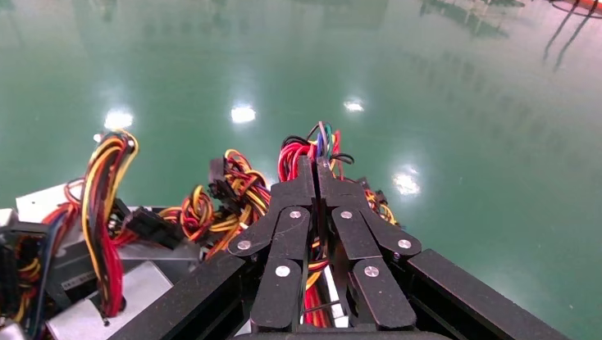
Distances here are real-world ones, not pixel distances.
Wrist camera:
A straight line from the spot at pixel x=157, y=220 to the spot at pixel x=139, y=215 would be 1.5 cm long.
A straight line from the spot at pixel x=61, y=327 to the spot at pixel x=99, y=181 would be 10.6 cm long.
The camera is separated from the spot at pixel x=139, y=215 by 30.9 cm.
